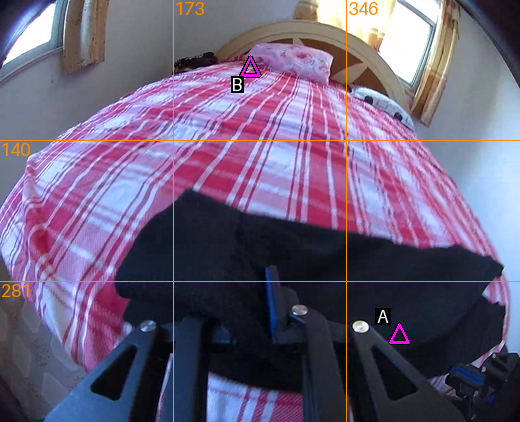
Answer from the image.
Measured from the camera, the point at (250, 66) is 96.2 centimetres away.
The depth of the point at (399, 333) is 14.0 centimetres.
